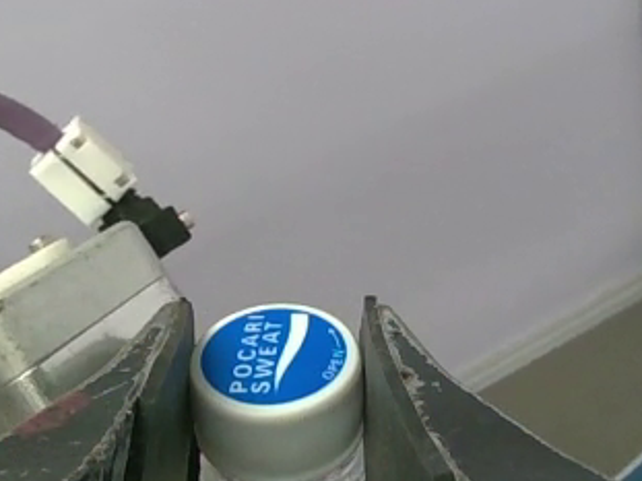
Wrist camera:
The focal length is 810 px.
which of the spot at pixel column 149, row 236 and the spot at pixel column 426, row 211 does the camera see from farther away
The spot at pixel column 426, row 211 sits farther back.
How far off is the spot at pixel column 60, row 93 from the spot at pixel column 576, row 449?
~0.530 m
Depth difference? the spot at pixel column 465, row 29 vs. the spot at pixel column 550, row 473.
by 0.647 m
